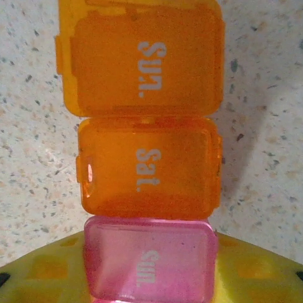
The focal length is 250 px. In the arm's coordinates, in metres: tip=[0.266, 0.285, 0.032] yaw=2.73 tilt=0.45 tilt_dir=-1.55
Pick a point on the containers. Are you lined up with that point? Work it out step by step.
Containers: at (150, 158)
Going straight down, the gripper lands at: (151, 245)
Gap right in the picture ≈ 0.004 m
Gap up in the picture ≈ 0.035 m
Picture right, in the arm's axes = (cos(yaw), sin(yaw)) = (cos(2.73), sin(2.73)) = (-0.916, 0.400)
Picture up, in the arm's axes = (-sin(yaw), cos(yaw)) = (-0.400, -0.916)
Move = gap right · picture right + gap up · picture up = 0.004 · (-0.916, 0.400) + 0.035 · (-0.400, -0.916) = (-0.018, -0.030) m
Goal = tip + move = (0.266, 0.285) + (-0.018, -0.030) = (0.248, 0.255) m
Distance to move = √((-0.018)² + (-0.030)²) = 0.035 m
Lined up (within 0.02 m)? 0.035 ≥ 0.02, so no
